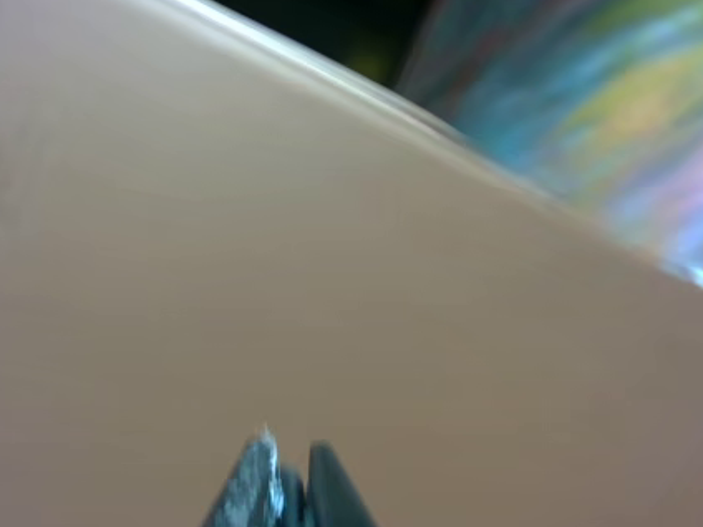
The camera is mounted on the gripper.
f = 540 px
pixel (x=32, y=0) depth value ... 25 cm
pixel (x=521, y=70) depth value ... 111 cm
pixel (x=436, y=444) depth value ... 34 cm
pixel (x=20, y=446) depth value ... 27 cm
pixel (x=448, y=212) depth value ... 33 cm
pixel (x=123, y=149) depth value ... 27 cm
